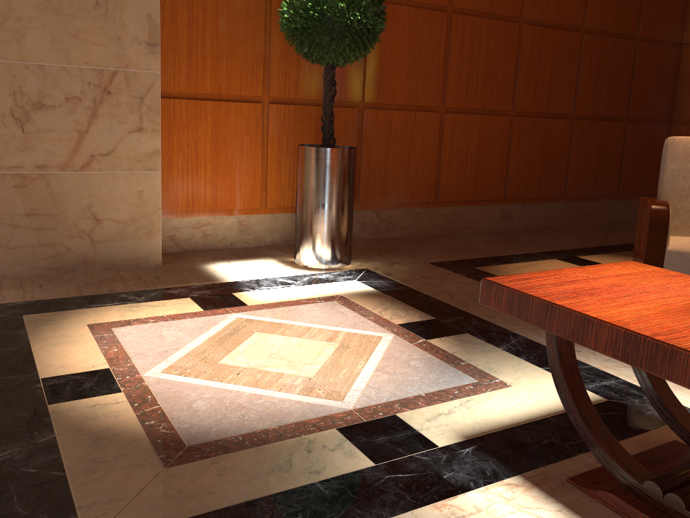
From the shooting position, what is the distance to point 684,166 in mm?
3872

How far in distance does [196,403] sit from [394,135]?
11.1 ft

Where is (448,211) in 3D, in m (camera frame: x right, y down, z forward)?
(0.91, -0.42, 5.66)

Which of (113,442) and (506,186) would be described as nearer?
(113,442)

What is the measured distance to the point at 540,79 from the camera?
5820 millimetres

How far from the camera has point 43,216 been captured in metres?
3.69

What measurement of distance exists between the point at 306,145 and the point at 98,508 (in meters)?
3.07

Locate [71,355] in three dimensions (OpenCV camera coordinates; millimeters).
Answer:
(-1100, 389, 2617)

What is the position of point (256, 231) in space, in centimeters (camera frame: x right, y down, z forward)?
(-65, -21, 477)

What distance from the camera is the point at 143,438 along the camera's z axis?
79.1 inches

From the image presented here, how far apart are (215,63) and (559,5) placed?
10.9 feet

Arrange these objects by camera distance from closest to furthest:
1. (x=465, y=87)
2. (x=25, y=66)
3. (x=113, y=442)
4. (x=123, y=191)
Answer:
(x=113, y=442)
(x=25, y=66)
(x=123, y=191)
(x=465, y=87)

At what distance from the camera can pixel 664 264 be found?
3614mm

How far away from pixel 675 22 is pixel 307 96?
4348mm

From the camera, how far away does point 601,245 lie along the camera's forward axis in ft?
18.0

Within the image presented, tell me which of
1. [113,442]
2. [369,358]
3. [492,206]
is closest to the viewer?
[113,442]

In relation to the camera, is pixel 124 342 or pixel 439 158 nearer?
pixel 124 342

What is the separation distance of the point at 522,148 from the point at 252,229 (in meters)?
2.70

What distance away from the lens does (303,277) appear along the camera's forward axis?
3994mm

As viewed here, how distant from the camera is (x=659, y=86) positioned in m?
6.68

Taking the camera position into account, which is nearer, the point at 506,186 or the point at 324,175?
the point at 324,175

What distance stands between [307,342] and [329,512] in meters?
1.24

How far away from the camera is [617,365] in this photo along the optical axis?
2793mm
